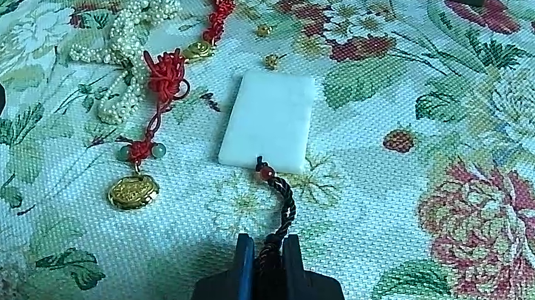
Which vertical direction in the frame gets the white card over to the floral cloth @ (516, 180)?

down

Which way, left or right, should the white card be dragged across the image to reach the floral cloth @ (516, 180)?

right

Robot gripper fingers open to 0.06 meters: is the white card too wide to fit between them? (Y/N)

N

